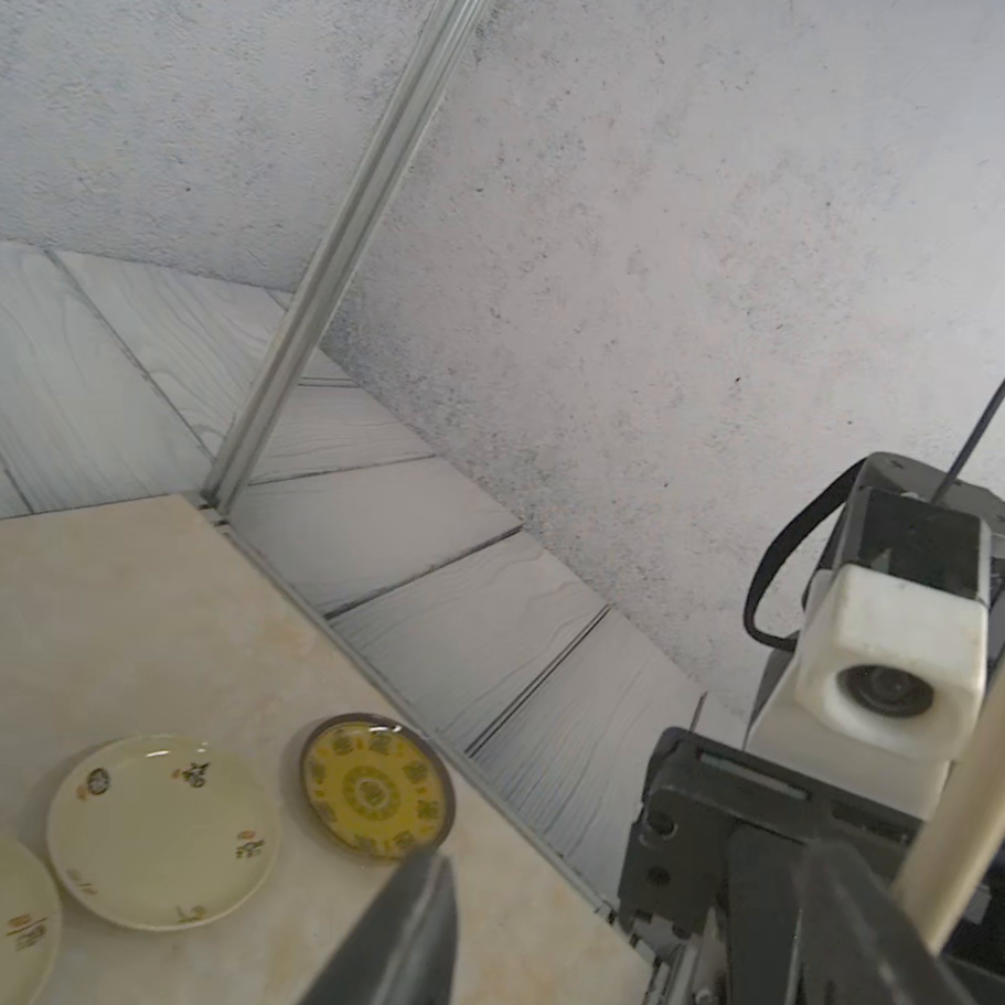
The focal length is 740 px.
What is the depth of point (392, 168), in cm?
79.9
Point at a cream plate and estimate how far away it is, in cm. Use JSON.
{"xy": [159, 821], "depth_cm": 53.6}
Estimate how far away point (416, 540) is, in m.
0.835
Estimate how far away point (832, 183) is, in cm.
67.6
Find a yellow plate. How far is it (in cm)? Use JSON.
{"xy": [380, 798], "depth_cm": 66.1}
